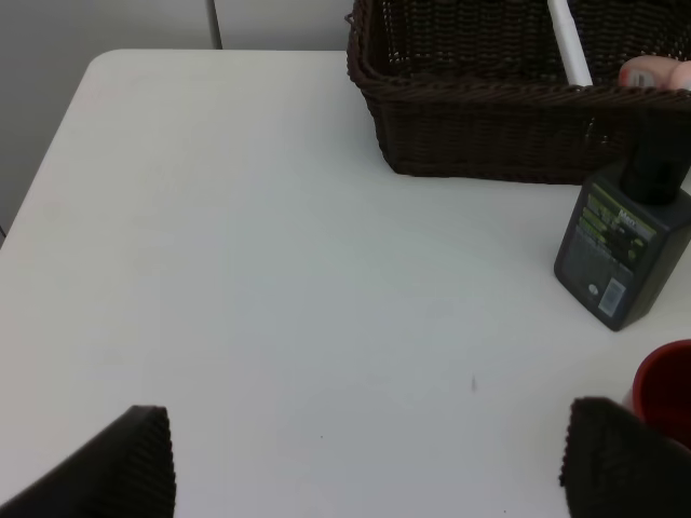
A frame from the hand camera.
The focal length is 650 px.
Give me the depth of the point at column 551, row 286. Reply in plain English.
Roughly 19.0 inches.

The point at column 578, row 490 or the point at column 307, row 106, farther from camera? Reply in plain English.
I think the point at column 307, row 106.

Is the point at column 425, row 133 more distant from the camera than 10 inches?
Yes.

What's the distance to the point at column 567, row 237 from the camera position? Reply in plain English.
It's roughly 17.8 inches from the lens.

What's the distance to the point at column 326, row 350 from the camera position? Reply in plain English.
Looks like 17.4 inches.

The point at column 297, row 283 — depth? Reply in plain English.
I'd estimate 18.8 inches.

